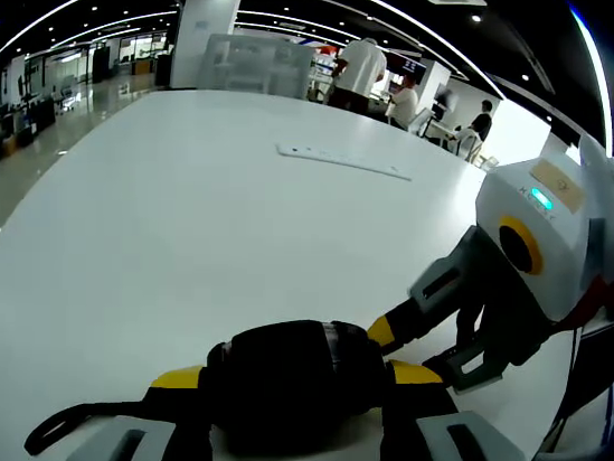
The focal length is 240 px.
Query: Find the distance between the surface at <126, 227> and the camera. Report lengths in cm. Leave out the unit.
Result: 18.5
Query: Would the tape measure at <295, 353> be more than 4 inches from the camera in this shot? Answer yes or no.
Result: no
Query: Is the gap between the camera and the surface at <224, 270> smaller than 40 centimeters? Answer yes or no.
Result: yes
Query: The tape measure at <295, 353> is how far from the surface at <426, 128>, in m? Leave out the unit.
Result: 3.824
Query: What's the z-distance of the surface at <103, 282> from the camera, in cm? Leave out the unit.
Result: 13.8
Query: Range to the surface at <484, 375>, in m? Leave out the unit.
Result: 0.091
